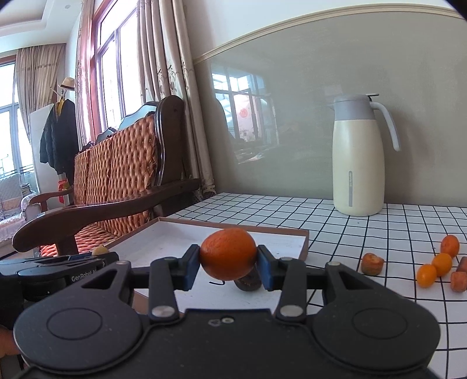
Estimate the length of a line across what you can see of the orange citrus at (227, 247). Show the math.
True size ~ 3.2 cm
Edge pixels: (225, 228), (231, 280)
Size in the image = sqrt((231 - 225)**2 + (280 - 228)**2) = 52 px
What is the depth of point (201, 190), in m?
0.865
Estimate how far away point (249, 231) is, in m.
0.378
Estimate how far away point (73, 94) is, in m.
1.737
